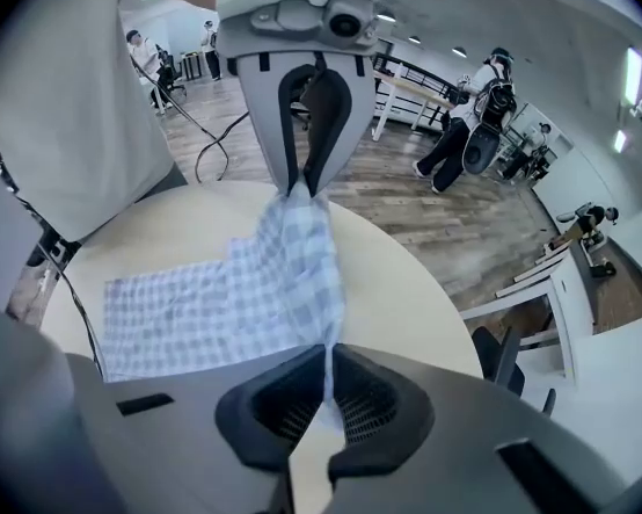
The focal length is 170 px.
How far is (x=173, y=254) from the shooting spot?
254 mm

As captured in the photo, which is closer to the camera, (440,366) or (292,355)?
(292,355)

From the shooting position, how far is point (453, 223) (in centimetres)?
150.3

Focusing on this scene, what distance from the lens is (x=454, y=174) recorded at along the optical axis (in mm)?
1459

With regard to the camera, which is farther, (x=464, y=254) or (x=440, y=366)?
(x=464, y=254)

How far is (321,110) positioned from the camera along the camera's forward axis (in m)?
0.12

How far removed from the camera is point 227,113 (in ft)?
6.11

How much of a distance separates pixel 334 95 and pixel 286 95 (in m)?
0.04

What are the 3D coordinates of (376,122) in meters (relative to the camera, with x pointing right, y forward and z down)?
(0.792, 2.164, -1.996)

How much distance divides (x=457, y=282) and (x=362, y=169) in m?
1.35

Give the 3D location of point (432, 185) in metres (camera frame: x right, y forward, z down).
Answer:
(1.215, 1.643, -0.793)

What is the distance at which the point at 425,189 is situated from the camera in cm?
165.7

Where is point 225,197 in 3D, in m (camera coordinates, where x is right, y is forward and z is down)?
(-0.190, 0.320, -0.117)

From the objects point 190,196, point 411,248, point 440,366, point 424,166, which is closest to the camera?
point 440,366

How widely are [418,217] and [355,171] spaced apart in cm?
74.7

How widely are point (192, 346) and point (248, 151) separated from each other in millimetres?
1860

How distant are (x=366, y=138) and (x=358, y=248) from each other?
2262mm

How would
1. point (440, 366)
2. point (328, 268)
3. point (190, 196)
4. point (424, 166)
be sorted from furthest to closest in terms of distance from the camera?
1. point (424, 166)
2. point (190, 196)
3. point (440, 366)
4. point (328, 268)

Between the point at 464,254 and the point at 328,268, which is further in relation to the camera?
the point at 464,254

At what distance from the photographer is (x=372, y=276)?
11.22 inches

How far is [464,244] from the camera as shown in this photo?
140.2 centimetres

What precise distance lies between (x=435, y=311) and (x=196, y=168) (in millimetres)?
1987

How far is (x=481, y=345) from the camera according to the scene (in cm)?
54.7
